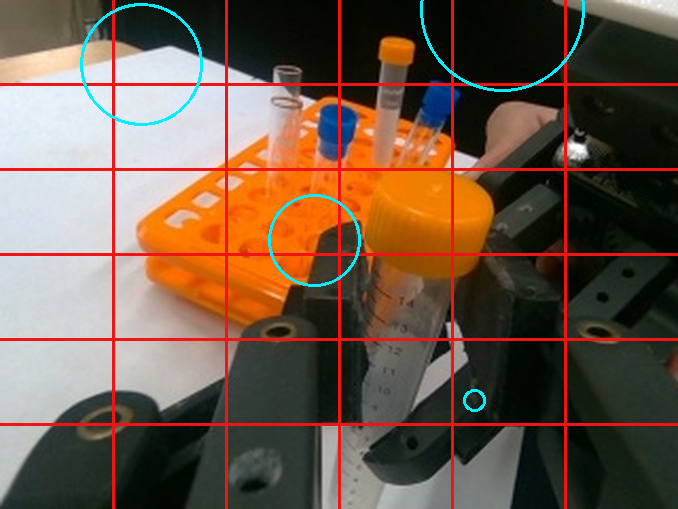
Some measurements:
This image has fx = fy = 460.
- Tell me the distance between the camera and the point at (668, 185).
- From the viewpoint of this photo, the point at (668, 185) is 11.6 centimetres away.
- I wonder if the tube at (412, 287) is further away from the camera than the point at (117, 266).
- No.
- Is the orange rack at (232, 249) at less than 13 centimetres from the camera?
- No.
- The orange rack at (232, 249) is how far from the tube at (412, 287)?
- The actual distance between the tube at (412, 287) and the orange rack at (232, 249) is close to 16.5 centimetres.
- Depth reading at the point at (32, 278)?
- The camera's distance to the point at (32, 278) comes out to 26.1 centimetres.
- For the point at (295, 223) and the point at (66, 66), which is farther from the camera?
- Between the point at (295, 223) and the point at (66, 66), the more distant from the lens is the point at (66, 66).
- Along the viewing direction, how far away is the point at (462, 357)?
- The distance between the lens and the point at (462, 357) is 26.8 centimetres.
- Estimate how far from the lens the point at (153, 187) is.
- Relative to the camera, the point at (153, 187) sits at a depth of 34.5 centimetres.
